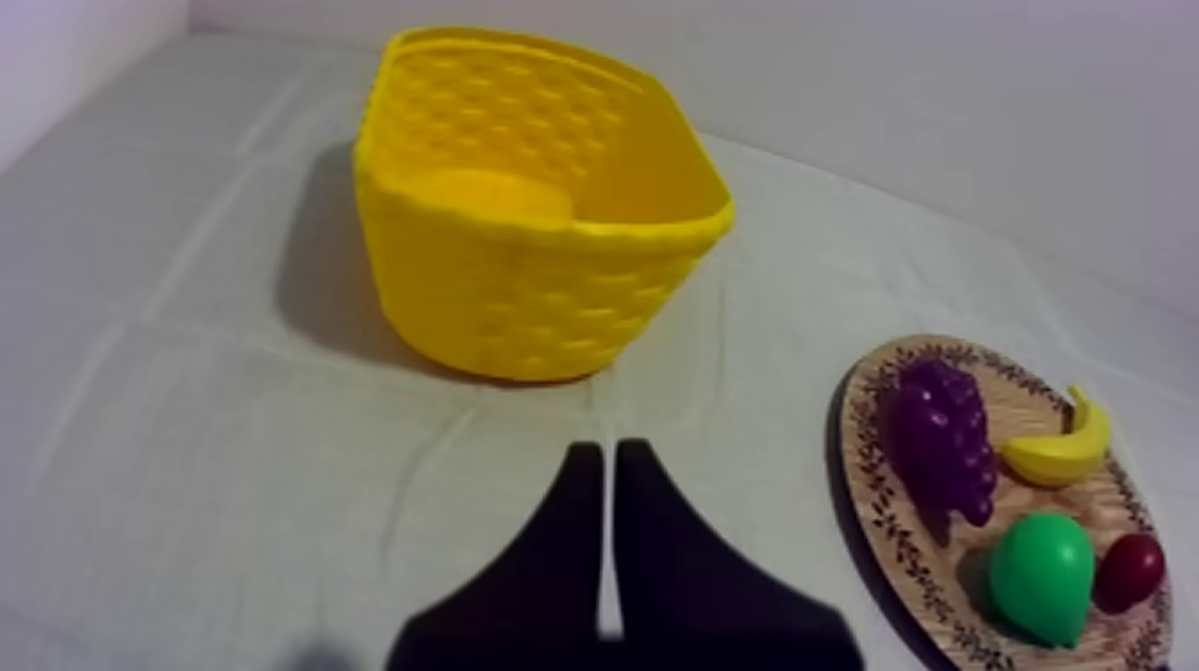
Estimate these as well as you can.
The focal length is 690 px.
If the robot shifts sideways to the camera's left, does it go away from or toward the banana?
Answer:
away from
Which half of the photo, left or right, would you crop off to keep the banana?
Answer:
left
